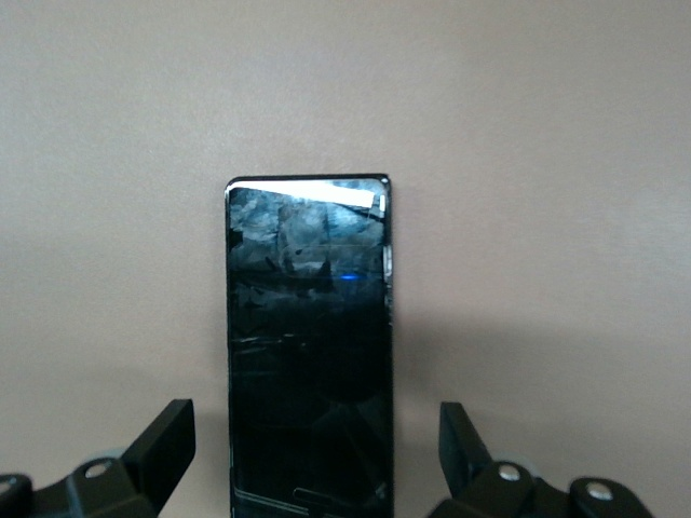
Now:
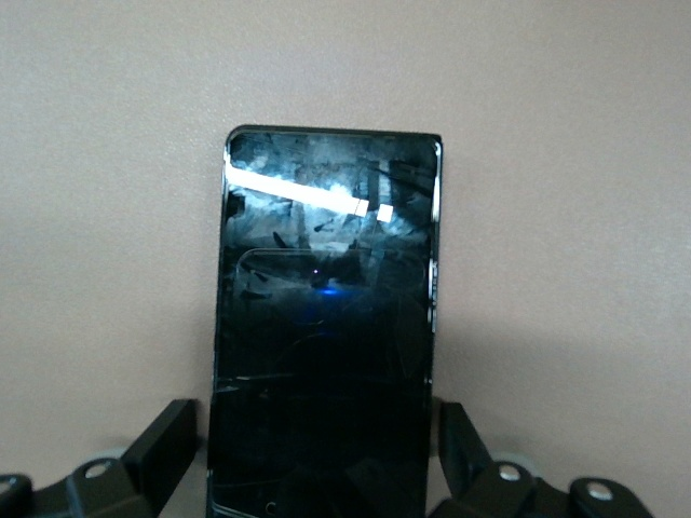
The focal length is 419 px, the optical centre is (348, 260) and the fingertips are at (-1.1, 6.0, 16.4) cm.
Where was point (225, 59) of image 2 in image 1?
[220, 124]
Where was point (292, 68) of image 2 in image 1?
[272, 127]
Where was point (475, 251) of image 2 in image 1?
[427, 259]
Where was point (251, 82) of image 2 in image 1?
[241, 140]
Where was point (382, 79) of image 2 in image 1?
[343, 130]
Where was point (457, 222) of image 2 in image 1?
[409, 238]
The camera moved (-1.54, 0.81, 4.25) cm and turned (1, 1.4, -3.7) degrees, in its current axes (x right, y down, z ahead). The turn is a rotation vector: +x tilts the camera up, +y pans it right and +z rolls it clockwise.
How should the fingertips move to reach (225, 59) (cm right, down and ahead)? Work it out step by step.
In image 1: (220, 124)
Lens distortion: small
Without the rotation = (220, 124) rotated by (-1, -1.4, 3.7) degrees = (218, 123)
Parallax in y = 123 − 59 = 64 px
Pixels from centre = 123 − 260 = -137 px
Depth = (focal length × move down − pixels from centre × move ahead) ÷ parallax = (419 × 0.81 − (-137) × 4.25) ÷ 64 = (339.39 − (-582.25)) ÷ 64 = 921.64 ÷ 64 = 14.4 cm
Right of the camera = (x − centre x) × depth ÷ focal length = (225 − 348) × 14.4 ÷ 419 = -4.2 cm
Down from the camera = (y − centre y) × depth ÷ focal length = (59 − 260) × 14.4 ÷ 419 = -6.9 cm
Offset = (right, down, depth) − fingertips = (-4.2, -6.9, 14.4) − (-1.1, 6.0, 16.4) = (-3.1, -12.9, -2.0) cm
Between the fingers? no
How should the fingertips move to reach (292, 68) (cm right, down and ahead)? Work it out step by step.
In image 1: (272, 127)
Lens distortion: small
Without the rotation = (272, 127) rotated by (-1, -1.4, 3.7) degrees = (270, 129)
Parallax in y = 129 − 68 = 61 px
Pixels from centre = 129 − 260 = -131 px
Depth = (focal length × move down − pixels from centre × move ahead) ÷ parallax = (419 × 0.81 − (-131) × 4.25) ÷ 61 = (339.39 − (-556.75)) ÷ 61 = 896.14 ÷ 61 = 14.7 cm
Right of the camera = (x − centre x) × depth ÷ focal length = (292 − 348) × 14.7 ÷ 419 = -2.0 cm
Down from the camera = (y − centre y) × depth ÷ focal length = (68 − 260) × 14.7 ÷ 419 = -6.7 cm
Offset = (right, down, depth) − fingertips = (-2.0, -6.7, 14.7) − (-1.1, 6.0, 16.4) = (-0.9, -12.7, -1.7) cm
Between the fingers? no
